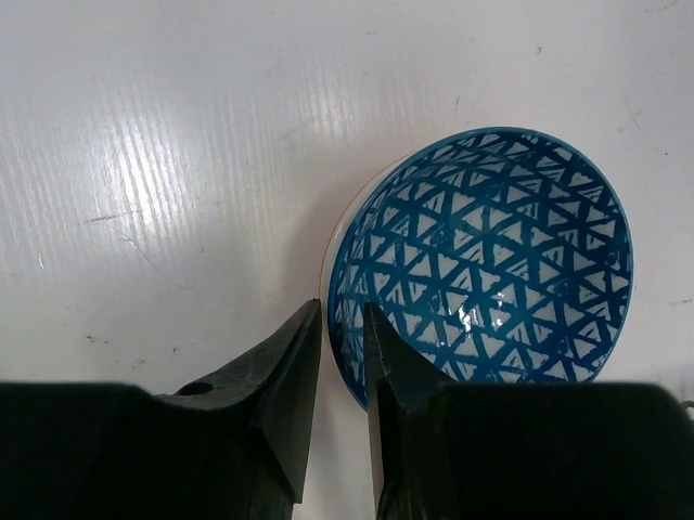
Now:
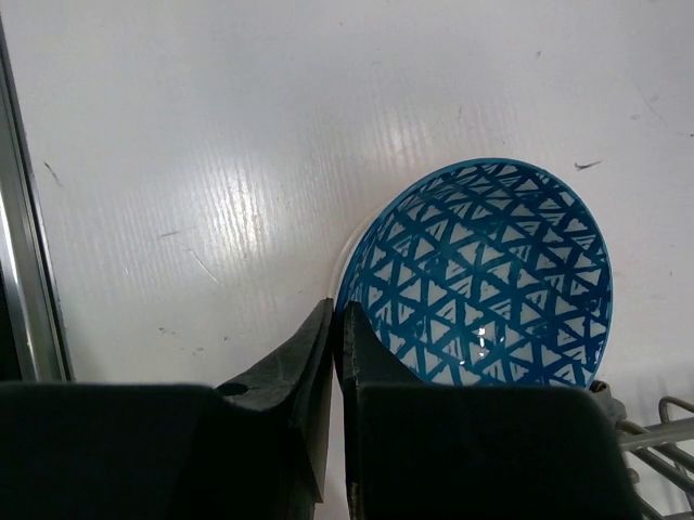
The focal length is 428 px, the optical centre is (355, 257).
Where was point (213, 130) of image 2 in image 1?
[165, 90]
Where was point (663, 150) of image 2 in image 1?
[640, 164]
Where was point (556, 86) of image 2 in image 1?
[553, 86]
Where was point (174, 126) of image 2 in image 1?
[111, 77]
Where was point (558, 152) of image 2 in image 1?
hidden
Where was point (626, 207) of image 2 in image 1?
hidden
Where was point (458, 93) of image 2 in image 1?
[456, 81]
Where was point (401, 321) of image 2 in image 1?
moved
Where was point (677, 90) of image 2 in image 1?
[657, 106]
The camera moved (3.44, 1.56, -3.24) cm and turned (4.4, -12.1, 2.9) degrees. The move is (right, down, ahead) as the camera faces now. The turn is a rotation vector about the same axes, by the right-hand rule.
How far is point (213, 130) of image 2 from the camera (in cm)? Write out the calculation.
Same point in image 1: (165, 90)
Lens distortion: small
Corrected for the turn = (165, 90) rotated by (-4.4, 12.1, -2.9) degrees = (262, 143)
Shift in x = 262 - 213 = 49 px
Pixels from centre = 262 - 355 = -93 px
Depth = (focal length * move right - pixels from centre * move ahead) / shift = (428 * 3.44 - (-93) * (-3.24)) / 49 = (1472.32 - 301.32) / 49 = 1171 / 49 = 23.9 cm
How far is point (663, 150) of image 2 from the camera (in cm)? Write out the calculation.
Same point in image 1: (640, 164)
Lens distortion: small
Corrected for the turn = (640, 164) rotated by (-4.4, 12.1, -2.9) degrees = (782, 165)
Shift in x = 782 - 663 = 119 px
Pixels from centre = 782 - 355 = 427 px
Depth = (focal length * move right - pixels from centre * move ahead) / shift = (428 * 3.44 - 427 * (-3.24)) / 119 = (1472.32 - (-1383.48)) / 119 = 2855.8 / 119 = 24.0 cm
